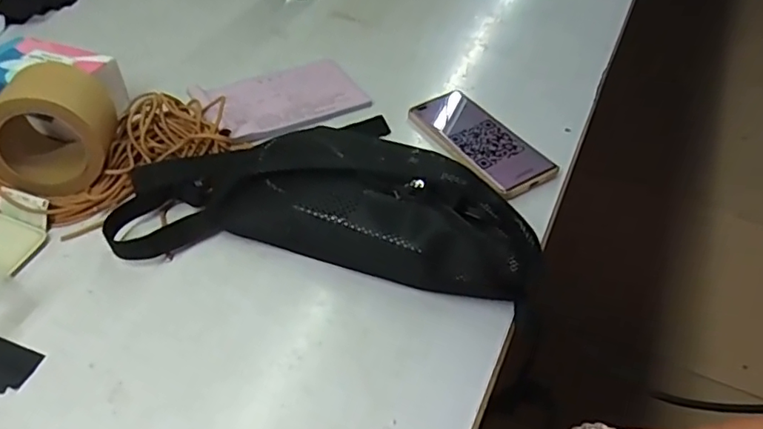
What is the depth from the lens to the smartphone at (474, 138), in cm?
59.3
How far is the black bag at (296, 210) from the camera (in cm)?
49.6
